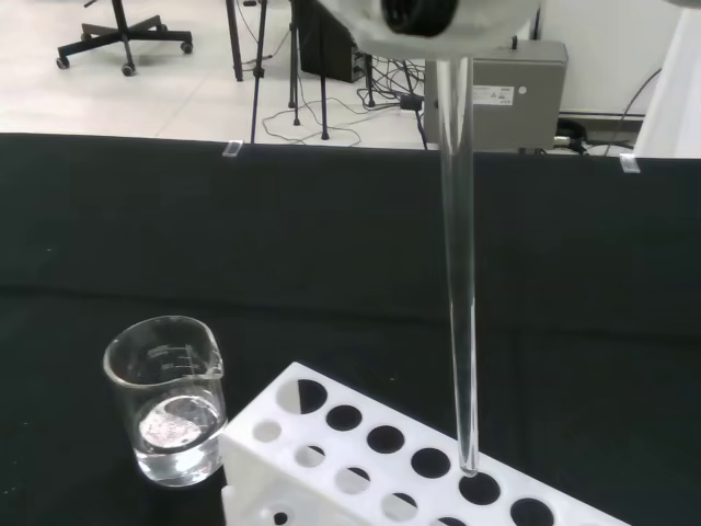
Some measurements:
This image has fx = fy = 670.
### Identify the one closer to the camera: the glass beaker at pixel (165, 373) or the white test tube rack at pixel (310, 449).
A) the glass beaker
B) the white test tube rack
B) the white test tube rack

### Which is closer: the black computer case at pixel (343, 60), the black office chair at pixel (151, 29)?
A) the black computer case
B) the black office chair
A) the black computer case

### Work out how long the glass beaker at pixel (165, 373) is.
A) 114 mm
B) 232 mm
A) 114 mm

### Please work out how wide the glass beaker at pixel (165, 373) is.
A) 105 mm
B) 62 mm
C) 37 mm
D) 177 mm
B) 62 mm

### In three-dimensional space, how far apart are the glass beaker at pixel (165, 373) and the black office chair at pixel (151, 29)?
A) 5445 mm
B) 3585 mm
B) 3585 mm

